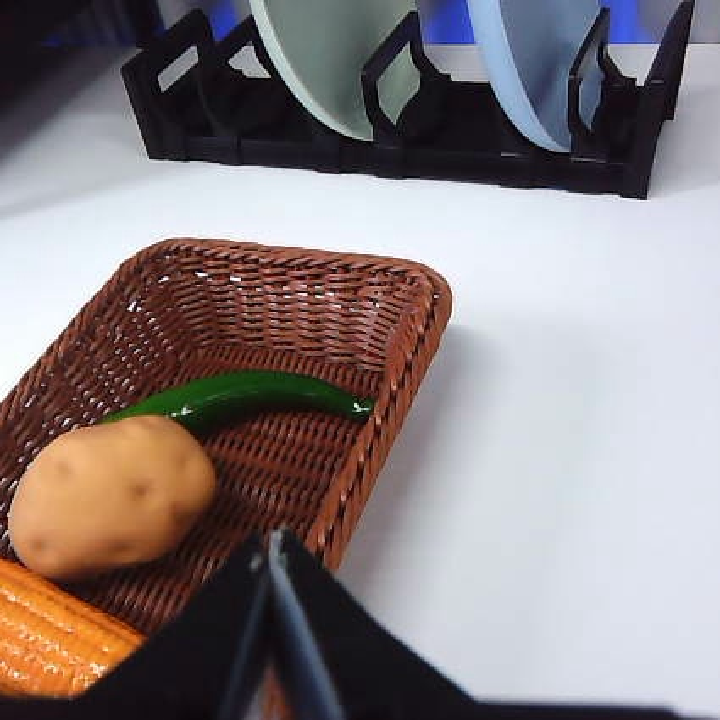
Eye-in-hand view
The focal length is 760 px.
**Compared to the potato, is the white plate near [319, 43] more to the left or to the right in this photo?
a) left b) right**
b)

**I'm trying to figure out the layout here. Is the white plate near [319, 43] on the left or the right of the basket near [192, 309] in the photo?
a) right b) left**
a)

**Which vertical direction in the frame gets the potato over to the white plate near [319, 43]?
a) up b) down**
a)

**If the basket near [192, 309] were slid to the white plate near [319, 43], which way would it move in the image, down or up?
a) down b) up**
b)

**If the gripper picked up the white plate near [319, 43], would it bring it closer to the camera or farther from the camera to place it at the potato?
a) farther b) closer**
b)

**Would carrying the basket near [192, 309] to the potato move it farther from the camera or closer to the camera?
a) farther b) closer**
b)

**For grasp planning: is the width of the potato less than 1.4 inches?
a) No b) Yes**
a)

